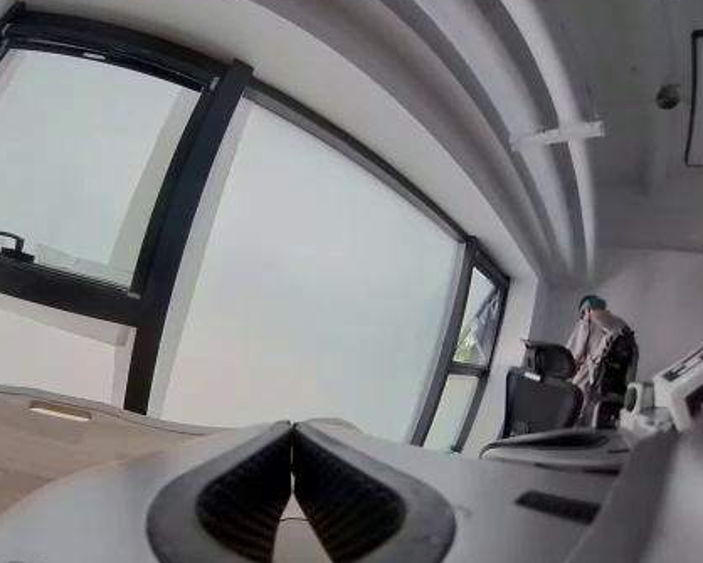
Taking the spot at pixel 120,227 as the closer one, how much farther is the spot at pixel 364,172? I need it in metres. Roughly is fine. Use a full sentence.
From the camera, the spot at pixel 364,172 is more distant than the spot at pixel 120,227 by 0.6 m.
Taking the spot at pixel 466,200 as the closer one, how much farther is the spot at pixel 468,419? I need it in metres. Roughly is fine. Use a full sentence.
From the camera, the spot at pixel 468,419 is more distant than the spot at pixel 466,200 by 0.7 m.
Taking the spot at pixel 231,246 as the closer one, how much farther is the spot at pixel 402,320? I need it in metres. Roughly is fine. Use a full sentence.
From the camera, the spot at pixel 402,320 is more distant than the spot at pixel 231,246 by 0.6 m.
How far is the spot at pixel 364,172 from the spot at pixel 362,293? I need it in metres. Roughly is fine. Use a full sentence.
The segment joining the spot at pixel 364,172 and the spot at pixel 362,293 has a length of 0.6 m.
Give me the range from the camera to the spot at pixel 362,293. I need it in metres. Roughly is fine. Use a full sentence.
The camera sees the spot at pixel 362,293 at a depth of 1.2 m.
Compute the norm of the vector from the spot at pixel 120,227 to the spot at pixel 231,246. I need it in metres. Roughly is fine. Use a full sentence.
As the crow flies, the spot at pixel 120,227 to the spot at pixel 231,246 is 0.4 m.
